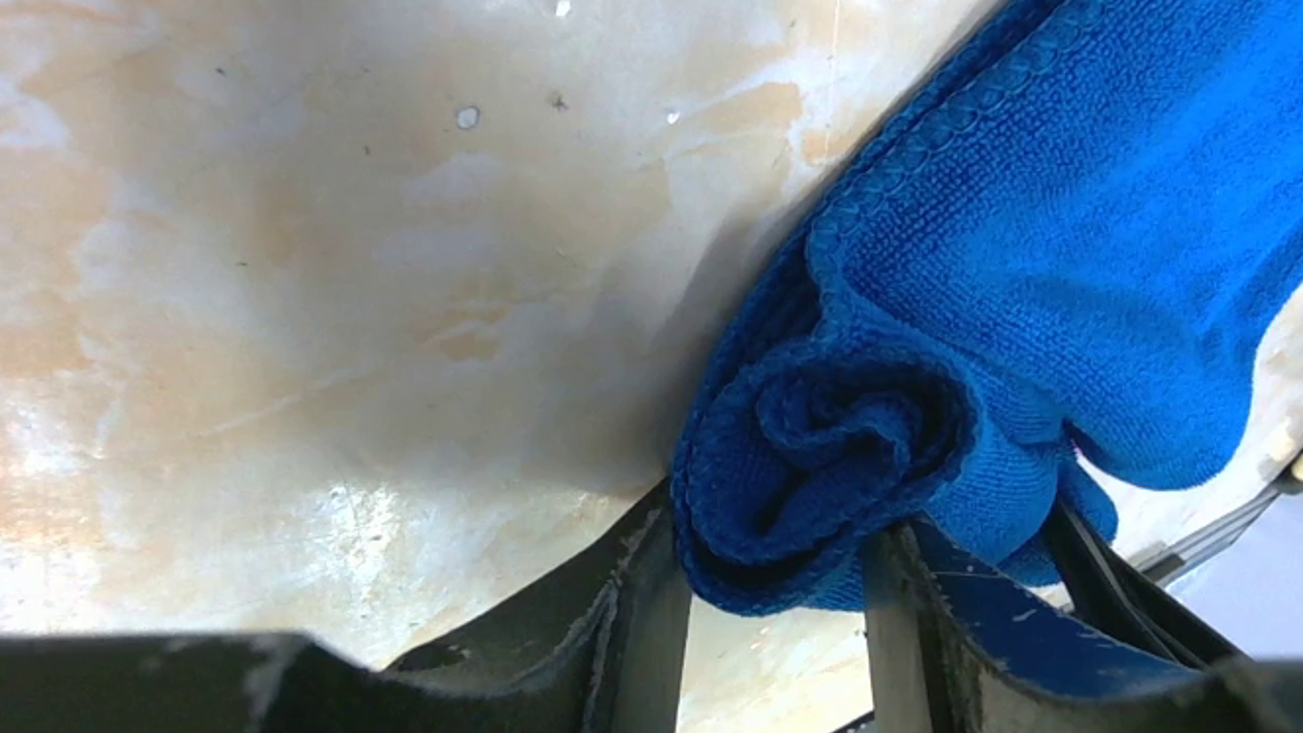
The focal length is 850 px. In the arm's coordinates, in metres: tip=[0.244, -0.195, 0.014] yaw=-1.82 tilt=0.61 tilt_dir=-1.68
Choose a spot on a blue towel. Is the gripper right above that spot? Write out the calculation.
Blue towel: pixel (1024, 285)
Spot straight below the gripper: (770, 493)
Error right in the picture: about 0.053 m
Error up in the picture: about 0.024 m
Picture right, in the arm's axes = (cos(yaw), sin(yaw)) = (cos(-1.82), sin(-1.82)) = (-0.247, -0.969)
Picture up, in the arm's axes = (-sin(yaw), cos(yaw)) = (0.969, -0.247)
Move = error right * picture right + error up * picture up = 0.053 * (-0.247, -0.969) + 0.024 * (0.969, -0.247) = (0.010, -0.057) m
Target = tip + move = (0.244, -0.195) + (0.010, -0.057) = (0.254, -0.252) m
Length of the move = sqrt(0.010^2 + (-0.057)^2) = 0.058 m
Lined up (within 0.02 m)? 0.058 >= 0.02, so no
